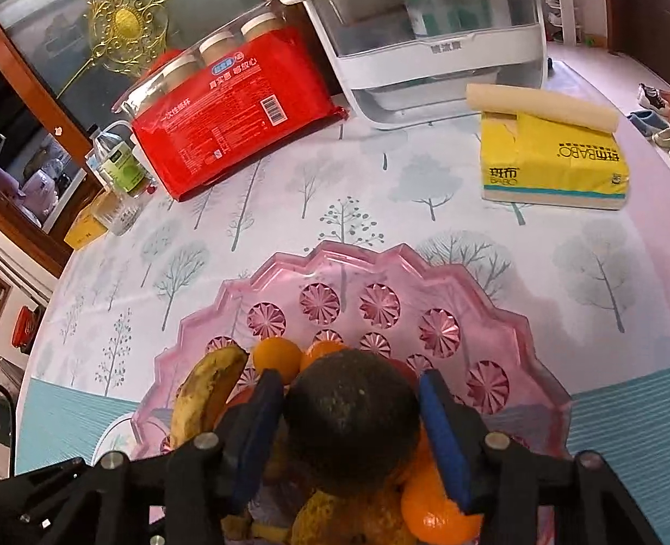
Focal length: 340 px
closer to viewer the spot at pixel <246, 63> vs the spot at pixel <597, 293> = spot at pixel <597, 293>
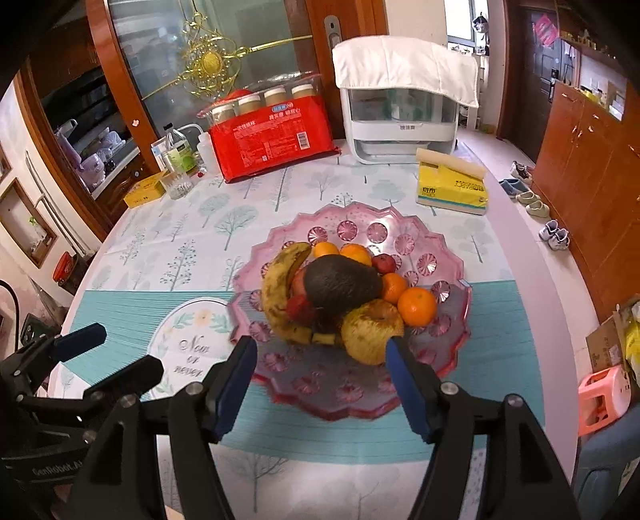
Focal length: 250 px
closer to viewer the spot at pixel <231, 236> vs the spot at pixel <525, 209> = spot at pixel <231, 236>
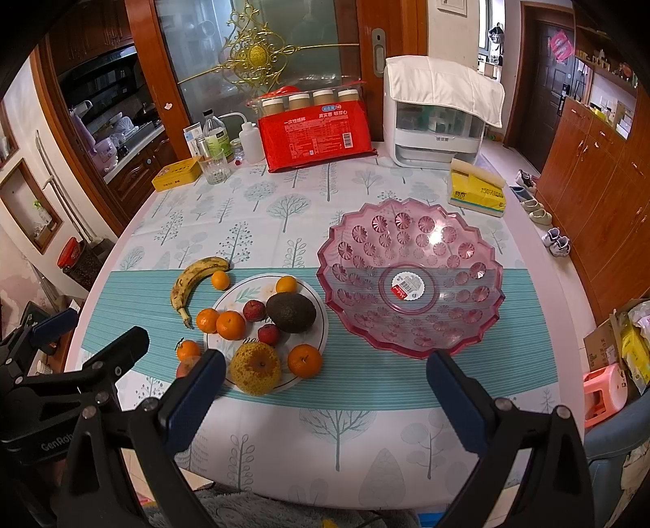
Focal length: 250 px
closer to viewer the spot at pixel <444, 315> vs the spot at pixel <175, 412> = spot at pixel <175, 412>
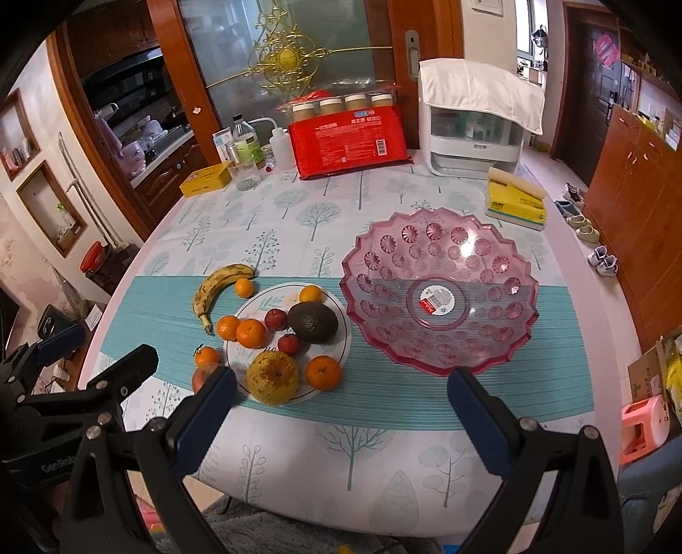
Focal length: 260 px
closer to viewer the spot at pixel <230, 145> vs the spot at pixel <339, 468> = spot at pixel <339, 468>
